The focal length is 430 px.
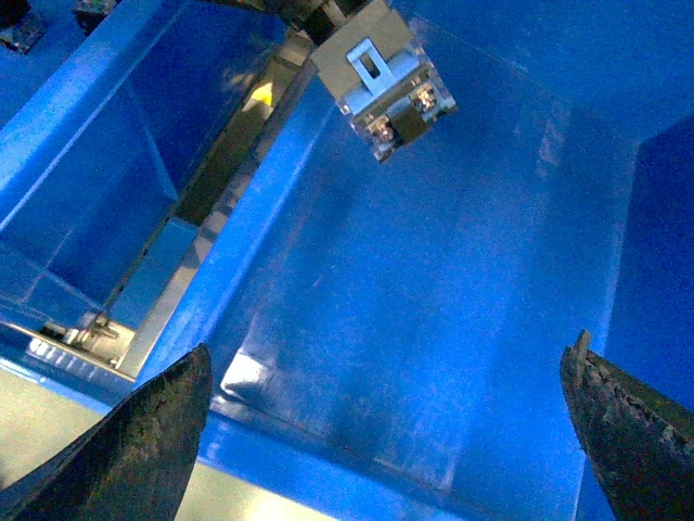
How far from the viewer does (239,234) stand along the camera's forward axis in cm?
17.8

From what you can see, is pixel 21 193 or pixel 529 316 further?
pixel 529 316

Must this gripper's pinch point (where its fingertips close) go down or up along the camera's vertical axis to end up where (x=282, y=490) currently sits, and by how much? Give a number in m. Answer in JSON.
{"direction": "down", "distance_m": 0.059}

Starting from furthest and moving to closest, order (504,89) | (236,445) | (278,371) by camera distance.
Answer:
(504,89) > (278,371) > (236,445)

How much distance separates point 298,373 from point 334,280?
7.7 centimetres

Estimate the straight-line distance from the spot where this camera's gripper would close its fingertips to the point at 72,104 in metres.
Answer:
0.18

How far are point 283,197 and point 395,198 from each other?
0.21m

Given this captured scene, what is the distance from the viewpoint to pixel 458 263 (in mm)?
370

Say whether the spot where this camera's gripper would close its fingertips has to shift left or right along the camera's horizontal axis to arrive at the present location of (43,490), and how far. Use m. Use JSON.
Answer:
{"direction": "left", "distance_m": 0.051}

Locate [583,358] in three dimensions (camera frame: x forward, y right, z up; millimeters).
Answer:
(90, 50, -20)

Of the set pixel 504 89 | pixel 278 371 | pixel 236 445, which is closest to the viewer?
pixel 236 445

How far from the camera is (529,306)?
0.37m

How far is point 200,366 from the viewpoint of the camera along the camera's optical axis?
0.10 metres

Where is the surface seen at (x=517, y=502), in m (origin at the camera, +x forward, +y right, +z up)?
(0.309, 0.123, -0.171)

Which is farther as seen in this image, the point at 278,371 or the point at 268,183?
the point at 278,371

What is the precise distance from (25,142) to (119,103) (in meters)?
0.06

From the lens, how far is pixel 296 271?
0.34 m

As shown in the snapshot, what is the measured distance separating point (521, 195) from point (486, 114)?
9.3 cm

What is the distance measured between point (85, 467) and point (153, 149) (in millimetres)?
274

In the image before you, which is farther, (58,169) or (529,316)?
(529,316)

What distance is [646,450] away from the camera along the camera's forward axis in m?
0.07

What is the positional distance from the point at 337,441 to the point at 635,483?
0.801 ft

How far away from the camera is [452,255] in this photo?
372 mm

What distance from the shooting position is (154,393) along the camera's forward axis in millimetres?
81

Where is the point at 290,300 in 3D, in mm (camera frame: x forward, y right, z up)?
(331, -44, -26)

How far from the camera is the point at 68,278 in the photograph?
0.28 meters

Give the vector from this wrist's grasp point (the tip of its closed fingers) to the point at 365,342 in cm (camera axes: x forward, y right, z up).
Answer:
(22.9, 0.6, -3.6)
